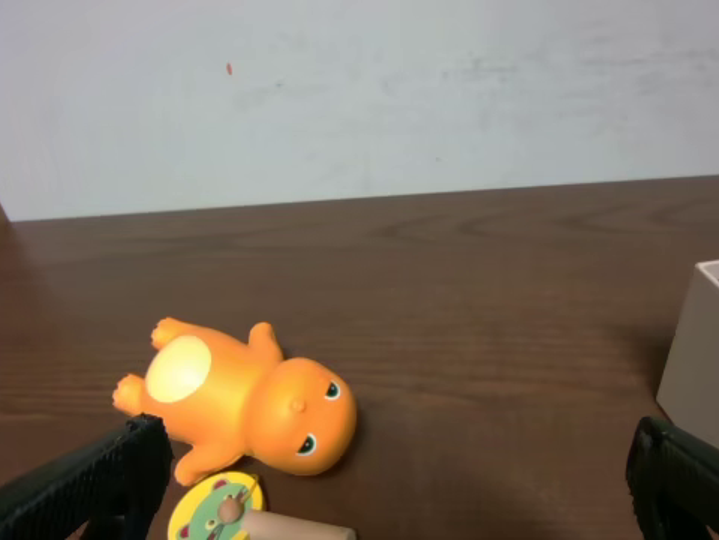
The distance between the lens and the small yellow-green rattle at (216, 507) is 26.3cm.
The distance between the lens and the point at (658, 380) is 30.8cm.
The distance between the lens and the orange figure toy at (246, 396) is 27.0cm.
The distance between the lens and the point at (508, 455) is 27.7cm.
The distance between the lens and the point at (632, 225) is 48.2cm.
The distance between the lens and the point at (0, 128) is 61.7cm.
